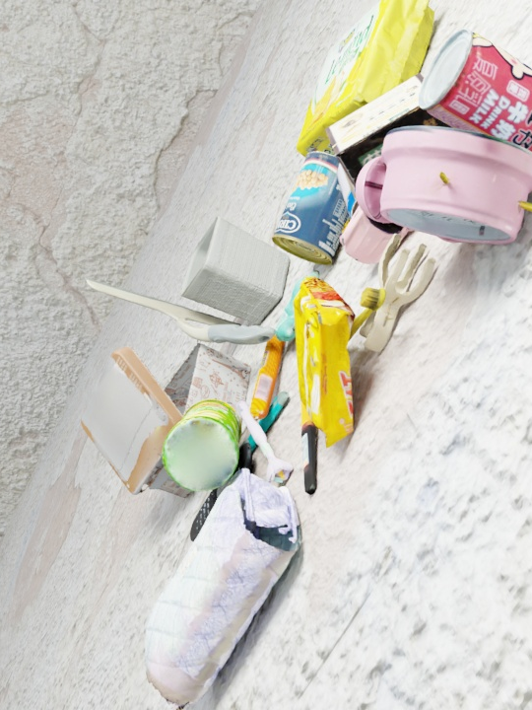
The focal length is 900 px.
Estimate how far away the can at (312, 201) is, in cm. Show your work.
Edges: (336, 157), (298, 257)
True size ≈ 12.3 cm
Apparent size = √((336 − 298)² + (257 − 157)²) = 107 px
Distance = focal length × true size ÷ apparent size = 900 × 12.3 ÷ 107 = 103.5 cm
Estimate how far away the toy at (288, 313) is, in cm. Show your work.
Edges: (312, 271), (286, 342)
True size ≈ 8.7 cm
Apparent size = √((312 − 286)² + (342 − 271)²) = 76 px
Distance = focal length × true size ÷ apparent size = 900 × 8.7 ÷ 76 = 103.0 cm
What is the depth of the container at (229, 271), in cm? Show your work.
Edges: (194, 253), (284, 292)
True size ≈ 12.9 cm
Apparent size = √((284 − 194)² + (292 − 253)²) = 98 px
Distance = focal length × true size ÷ apparent size = 900 × 12.9 ÷ 98 = 118.5 cm
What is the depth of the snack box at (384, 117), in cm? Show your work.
Edges: (329, 139), (421, 82)
True size ≈ 10.5 cm
Apparent size = √((421 − 329)² + (139 − 82)²) = 108 px
Distance = focal length × true size ÷ apparent size = 900 × 10.5 ÷ 108 = 87.5 cm
